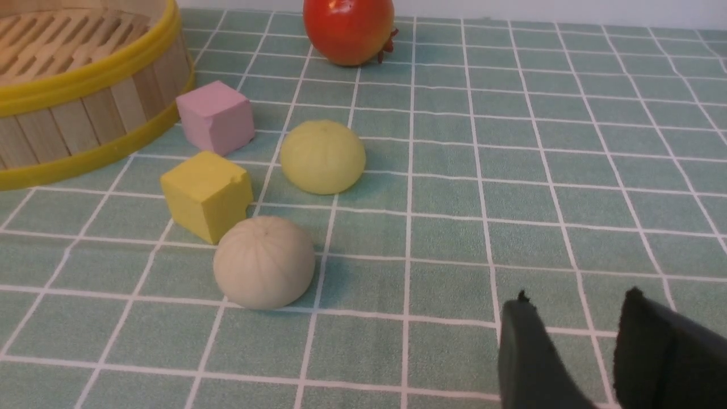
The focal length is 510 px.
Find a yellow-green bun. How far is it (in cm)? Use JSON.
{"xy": [321, 148], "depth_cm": 32.2}
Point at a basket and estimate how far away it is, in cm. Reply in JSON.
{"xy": [97, 66], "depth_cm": 32.6}
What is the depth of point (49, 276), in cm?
29.4
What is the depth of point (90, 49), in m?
0.412
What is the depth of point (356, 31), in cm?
42.4
